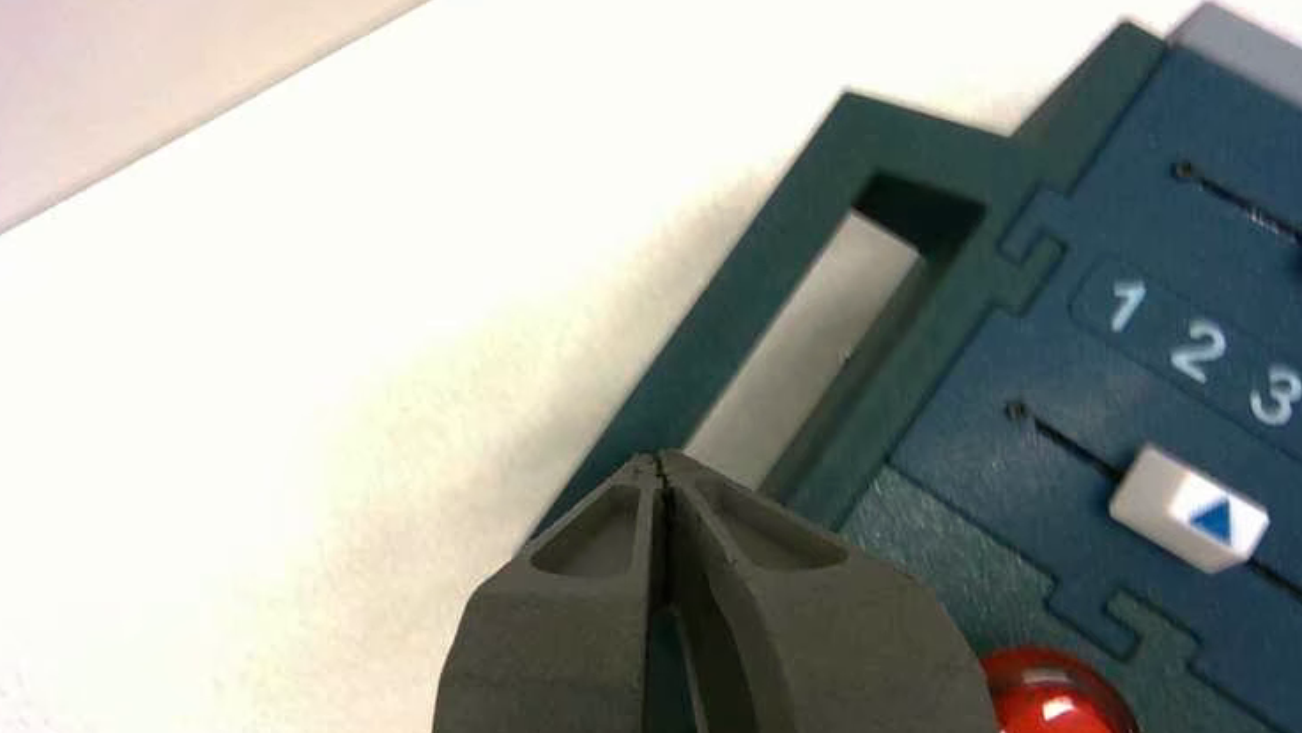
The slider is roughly 1.5 centimeters across.
